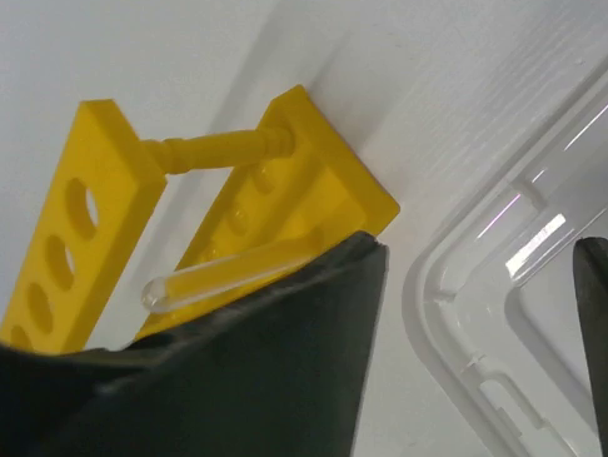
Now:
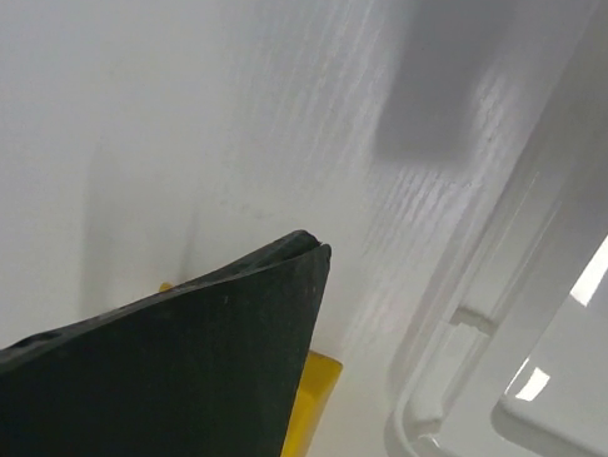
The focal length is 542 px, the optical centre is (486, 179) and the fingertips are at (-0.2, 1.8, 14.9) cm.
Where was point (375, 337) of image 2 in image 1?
[435, 192]
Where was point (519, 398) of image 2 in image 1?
[535, 291]
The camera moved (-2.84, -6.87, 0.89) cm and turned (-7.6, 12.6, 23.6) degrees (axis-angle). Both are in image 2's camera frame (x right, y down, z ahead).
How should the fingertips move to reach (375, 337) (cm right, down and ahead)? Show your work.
Same point in image 1: (435, 192)
Lens distortion: small
Without the rotation = (435, 192) rotated by (7.6, -12.6, -23.6) degrees = (308, 166)
Disparity in y = 166 - 337 = -171 px
Pixels from centre = 166 - 179 = -13 px
Depth = (focal length × move down - pixels from centre × move ahead) / disparity = (542 × (-6.87) - (-13) × 0.89) / (-171) = (-3723.54 - (-11.57)) / (-171) = -3711.97 / (-171) = 21.7 cm
Right of the camera = (x - centre x) × depth / focal length = (375 - 486) × 21.7 / 542 = -4.4 cm
Down from the camera = (y - centre y) × depth / focal length = (337 - 179) × 21.7 / 542 = 6.3 cm
Offset = (right, down, depth) - fingertips = (-4.4, 6.3, 21.7) - (-0.2, 1.8, 14.9) = (-4.2, 4.5, 6.8) cm
Between the fingers? no
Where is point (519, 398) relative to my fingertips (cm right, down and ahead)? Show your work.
Same point in image 1: (535, 291)
Lens distortion: small
Without the rotation = (535, 291) rotated by (7.6, -12.6, -23.6) degrees = (444, 215)
Disparity in y = 215 - 398 = -183 px
Pixels from centre = 215 - 179 = 36 px
Depth = (focal length × move down - pixels from centre × move ahead) / disparity = (542 × (-6.87) - 36 × 0.89) / (-183) = (-3723.54 - 32.04) / (-183) = -3755.58 / (-183) = 20.5 cm
Right of the camera = (x - centre x) × depth / focal length = (519 - 486) × 20.5 / 542 = 1.2 cm
Down from the camera = (y - centre y) × depth / focal length = (398 - 179) × 20.5 / 542 = 8.3 cm
Offset = (right, down, depth) - fingertips = (1.2, 8.3, 20.5) - (-0.2, 1.8, 14.9) = (1.4, 6.5, 5.6) cm
Between the fingers? no
